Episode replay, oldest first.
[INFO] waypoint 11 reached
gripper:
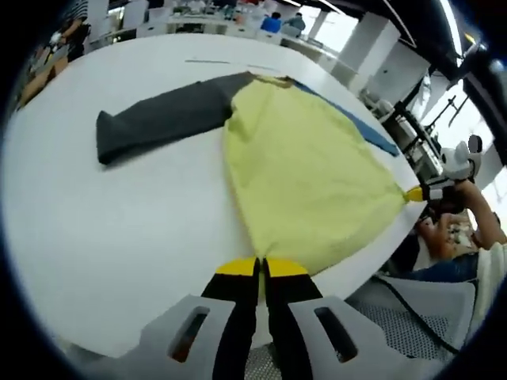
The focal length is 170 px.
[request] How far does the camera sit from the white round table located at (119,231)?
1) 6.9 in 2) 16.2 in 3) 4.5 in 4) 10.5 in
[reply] 3) 4.5 in
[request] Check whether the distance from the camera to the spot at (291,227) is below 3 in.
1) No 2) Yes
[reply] 1) No
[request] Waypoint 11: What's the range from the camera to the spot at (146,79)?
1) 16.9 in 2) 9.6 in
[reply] 2) 9.6 in
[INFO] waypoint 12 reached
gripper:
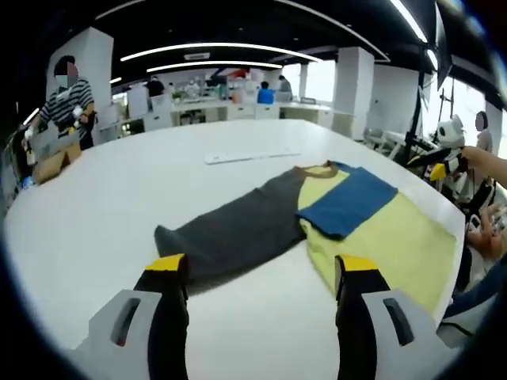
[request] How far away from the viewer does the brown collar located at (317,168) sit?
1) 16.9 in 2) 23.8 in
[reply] 1) 16.9 in
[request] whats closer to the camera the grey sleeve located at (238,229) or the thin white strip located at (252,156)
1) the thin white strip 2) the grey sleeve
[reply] 2) the grey sleeve
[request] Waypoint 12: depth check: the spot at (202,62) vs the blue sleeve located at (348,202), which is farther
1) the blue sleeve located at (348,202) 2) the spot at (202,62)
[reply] 2) the spot at (202,62)
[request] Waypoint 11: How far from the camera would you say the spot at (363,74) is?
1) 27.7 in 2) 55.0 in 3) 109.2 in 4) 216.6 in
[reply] 3) 109.2 in
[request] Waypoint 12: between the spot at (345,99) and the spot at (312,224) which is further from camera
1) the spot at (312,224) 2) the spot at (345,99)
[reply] 2) the spot at (345,99)
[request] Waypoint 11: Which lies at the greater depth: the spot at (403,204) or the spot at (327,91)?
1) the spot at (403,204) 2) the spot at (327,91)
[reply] 2) the spot at (327,91)
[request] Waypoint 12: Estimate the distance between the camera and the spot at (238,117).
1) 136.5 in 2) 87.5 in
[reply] 2) 87.5 in
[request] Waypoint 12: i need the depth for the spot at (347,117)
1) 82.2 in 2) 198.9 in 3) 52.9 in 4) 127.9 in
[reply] 4) 127.9 in
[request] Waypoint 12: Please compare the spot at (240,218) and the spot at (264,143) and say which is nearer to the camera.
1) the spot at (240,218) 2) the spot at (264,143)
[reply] 1) the spot at (240,218)
